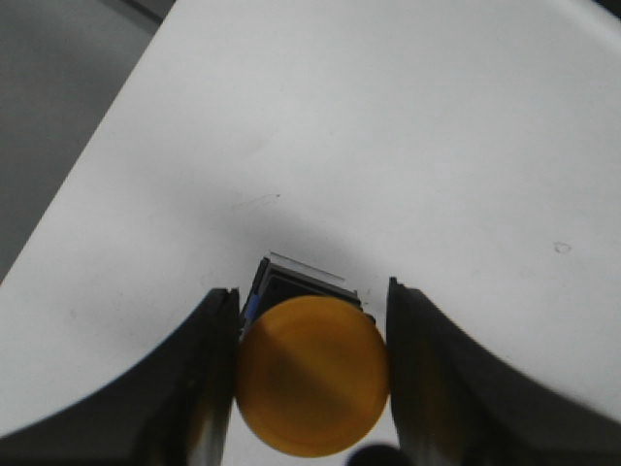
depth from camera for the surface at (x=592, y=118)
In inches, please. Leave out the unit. 9.8
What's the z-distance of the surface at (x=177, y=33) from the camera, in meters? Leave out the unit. 0.227
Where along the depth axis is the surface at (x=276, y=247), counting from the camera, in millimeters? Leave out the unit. 234
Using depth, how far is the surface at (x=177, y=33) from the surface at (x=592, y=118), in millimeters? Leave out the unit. 213
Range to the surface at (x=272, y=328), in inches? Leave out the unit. 4.4
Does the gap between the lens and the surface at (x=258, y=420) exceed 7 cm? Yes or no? yes
